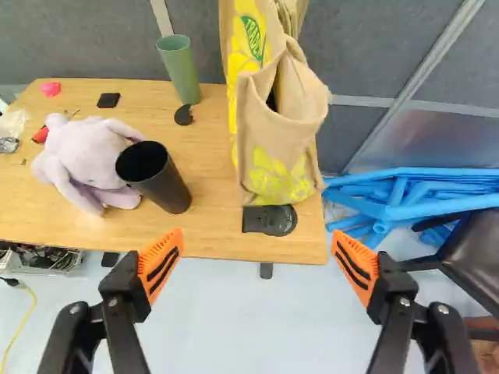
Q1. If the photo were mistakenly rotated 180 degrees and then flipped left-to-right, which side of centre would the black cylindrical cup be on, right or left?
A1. left

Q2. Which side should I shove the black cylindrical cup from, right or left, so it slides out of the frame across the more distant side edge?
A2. left

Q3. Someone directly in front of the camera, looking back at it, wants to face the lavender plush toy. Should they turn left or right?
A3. right

